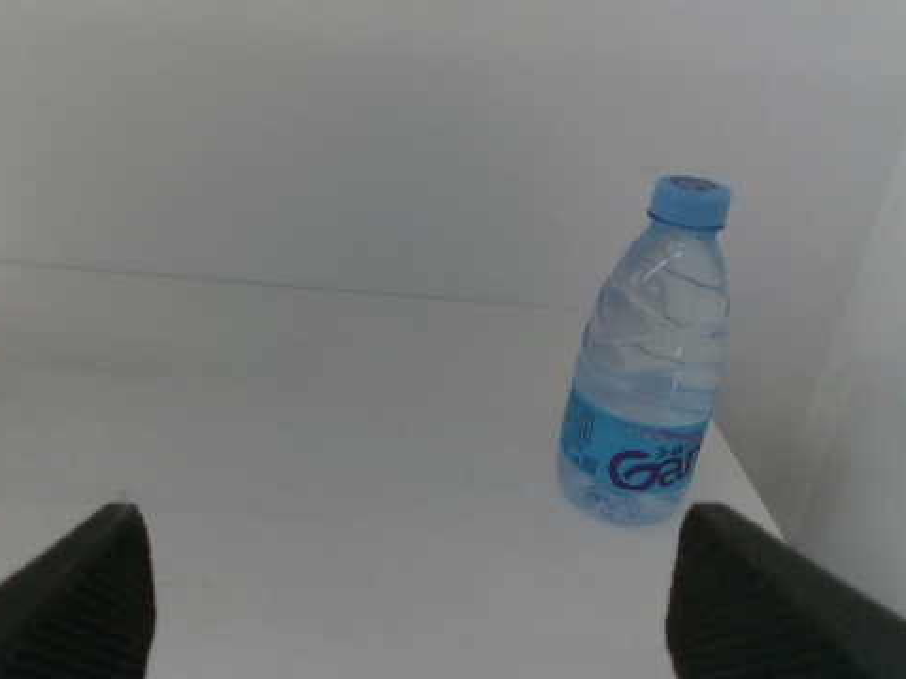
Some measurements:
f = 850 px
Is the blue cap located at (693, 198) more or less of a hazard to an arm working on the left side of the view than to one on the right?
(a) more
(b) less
b
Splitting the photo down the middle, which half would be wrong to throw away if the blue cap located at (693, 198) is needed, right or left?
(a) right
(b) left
a
